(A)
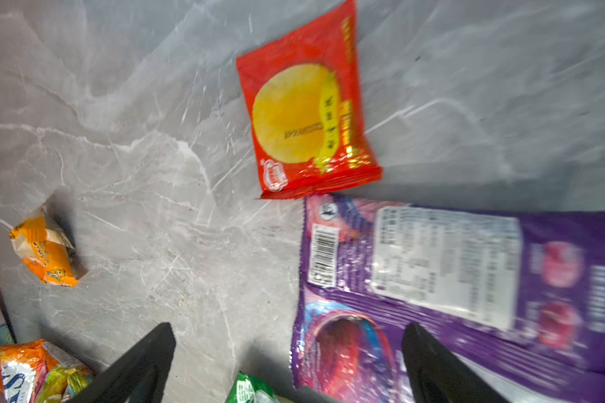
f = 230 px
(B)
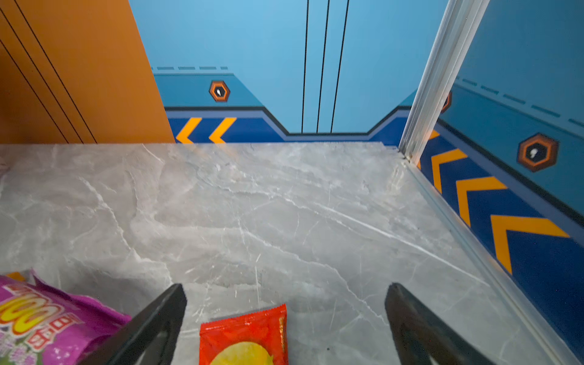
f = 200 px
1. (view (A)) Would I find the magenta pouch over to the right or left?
Right
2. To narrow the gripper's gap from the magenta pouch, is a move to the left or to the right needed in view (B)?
Left
